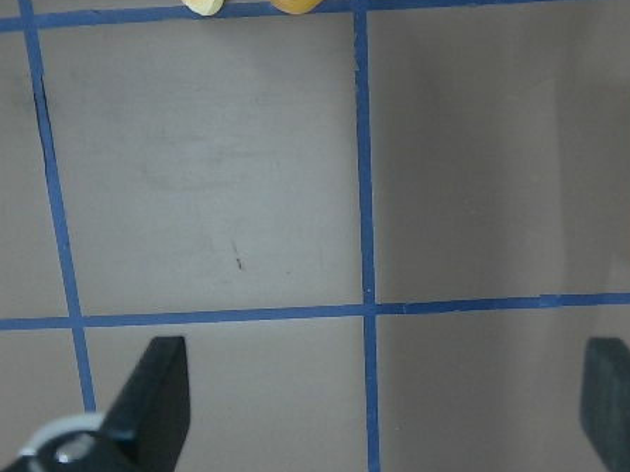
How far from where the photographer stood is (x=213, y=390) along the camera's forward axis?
0.540m

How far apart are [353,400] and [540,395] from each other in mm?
149

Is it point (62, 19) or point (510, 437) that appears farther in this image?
point (510, 437)

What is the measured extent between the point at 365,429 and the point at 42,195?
1.027 ft

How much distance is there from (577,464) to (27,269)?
466 mm

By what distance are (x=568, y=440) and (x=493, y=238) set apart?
179 mm

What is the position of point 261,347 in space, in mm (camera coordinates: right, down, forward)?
(-43, 89, 527)

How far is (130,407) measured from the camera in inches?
4.50

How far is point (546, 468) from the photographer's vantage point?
0.535m

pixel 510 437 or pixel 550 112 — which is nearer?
pixel 550 112

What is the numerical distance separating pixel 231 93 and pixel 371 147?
11.0 cm

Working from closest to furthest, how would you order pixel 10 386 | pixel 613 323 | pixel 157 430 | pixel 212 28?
pixel 157 430 → pixel 212 28 → pixel 613 323 → pixel 10 386

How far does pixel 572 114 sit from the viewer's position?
1.545 ft

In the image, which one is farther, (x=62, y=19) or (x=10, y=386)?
(x=10, y=386)

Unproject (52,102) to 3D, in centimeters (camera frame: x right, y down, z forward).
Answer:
(-19.4, -9.9, 48.4)

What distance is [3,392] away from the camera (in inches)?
21.60

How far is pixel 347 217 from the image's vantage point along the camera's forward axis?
19.58 inches

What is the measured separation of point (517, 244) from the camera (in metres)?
0.495

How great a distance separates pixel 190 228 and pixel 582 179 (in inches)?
11.77

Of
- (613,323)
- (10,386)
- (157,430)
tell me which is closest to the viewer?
(157,430)

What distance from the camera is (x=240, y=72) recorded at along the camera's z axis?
1.553 ft

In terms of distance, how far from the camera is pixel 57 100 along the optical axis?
48.3 centimetres

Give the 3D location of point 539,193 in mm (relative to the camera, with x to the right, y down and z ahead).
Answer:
(169, -32, 485)
